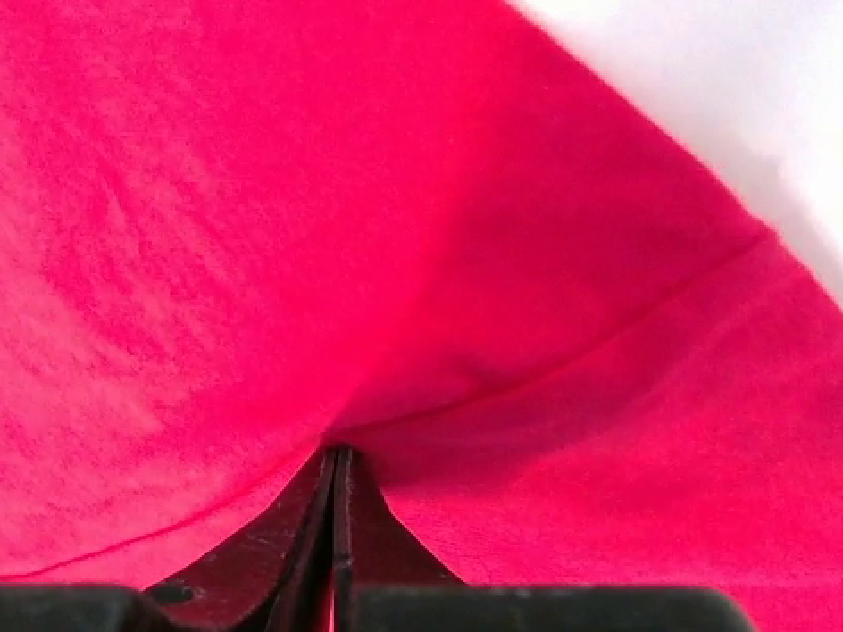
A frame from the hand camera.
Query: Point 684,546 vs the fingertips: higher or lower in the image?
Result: lower
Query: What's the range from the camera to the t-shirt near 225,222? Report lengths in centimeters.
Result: 13.1 centimeters
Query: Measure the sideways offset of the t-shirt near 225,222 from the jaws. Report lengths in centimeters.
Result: 2.0 centimeters left
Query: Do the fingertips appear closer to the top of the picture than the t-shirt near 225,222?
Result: no
